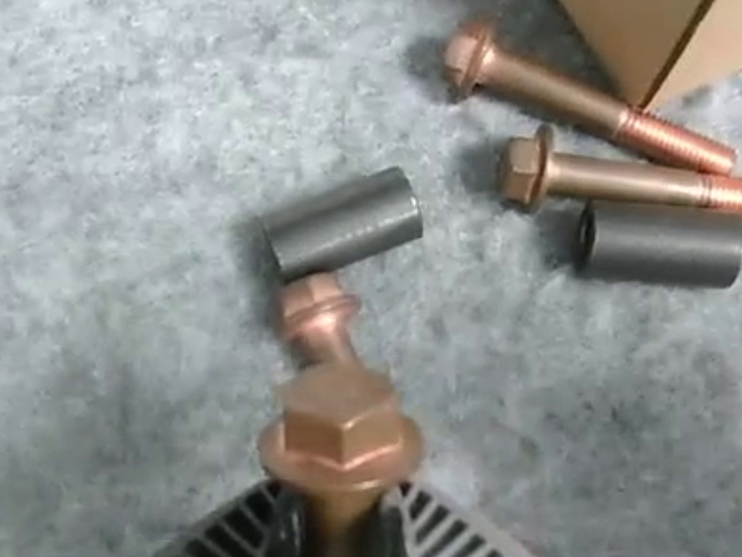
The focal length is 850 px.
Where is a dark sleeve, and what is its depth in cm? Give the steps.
Position in the image: (342, 223)
Endpoints: (269, 252), (416, 198)
Size in the image = sqrt((416 - 269)^2 + (252 - 198)^2) = 157 px
True size: about 3.5 cm
Distance = focal length * true size / size in the image = 850 * 3.5 / 157 = 18.9 cm
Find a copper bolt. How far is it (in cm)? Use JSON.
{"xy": [342, 454], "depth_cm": 10.7}
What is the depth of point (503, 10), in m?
0.221
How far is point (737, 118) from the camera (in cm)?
21.2
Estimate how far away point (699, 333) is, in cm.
19.7
